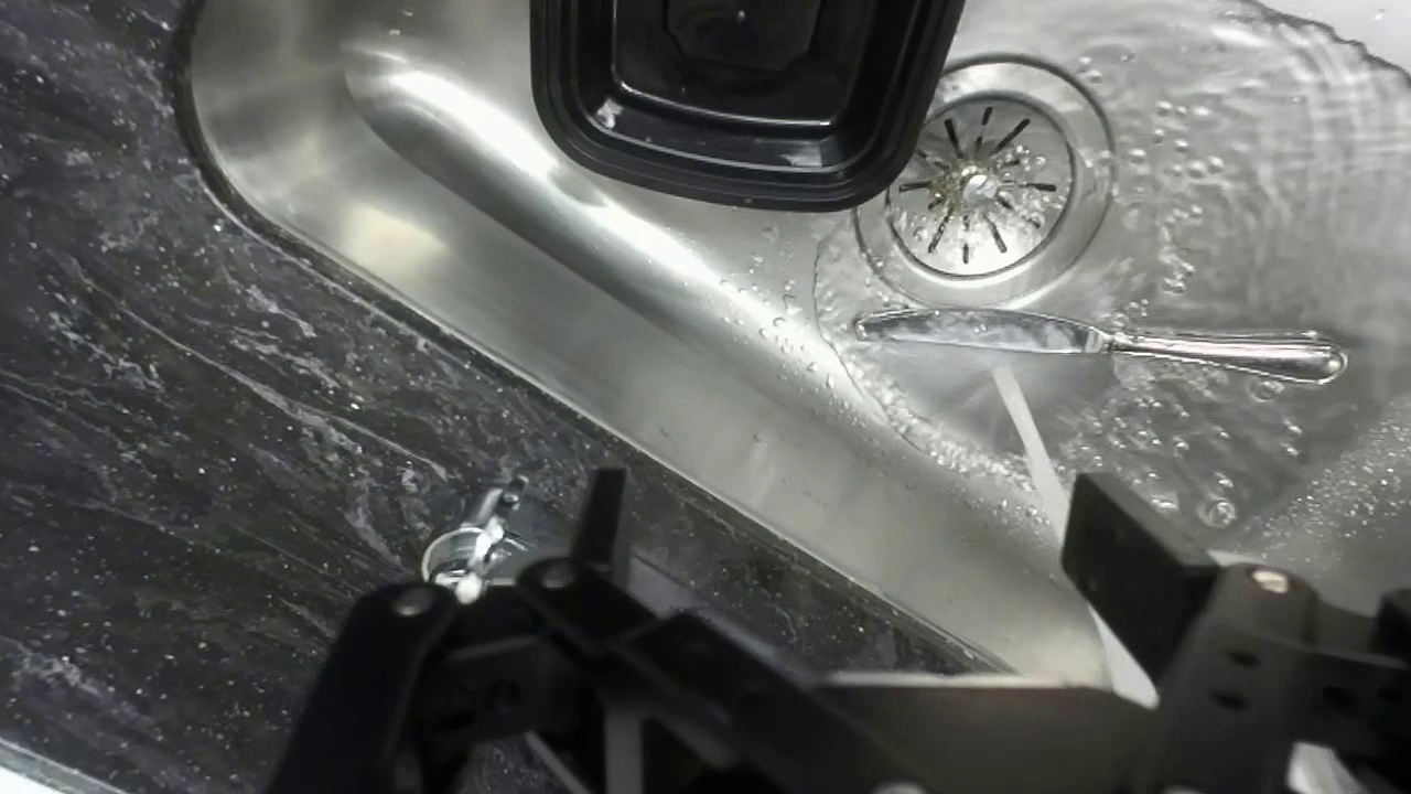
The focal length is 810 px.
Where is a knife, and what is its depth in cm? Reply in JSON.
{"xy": [981, 326], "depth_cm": 39.6}
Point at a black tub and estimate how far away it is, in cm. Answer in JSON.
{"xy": [706, 178], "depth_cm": 32.2}
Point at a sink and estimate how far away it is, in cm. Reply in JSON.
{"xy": [617, 364], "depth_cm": 32.6}
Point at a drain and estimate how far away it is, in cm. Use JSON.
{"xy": [981, 182], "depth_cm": 36.4}
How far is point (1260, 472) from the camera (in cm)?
41.6
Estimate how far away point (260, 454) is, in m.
0.30
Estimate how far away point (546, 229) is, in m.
0.36
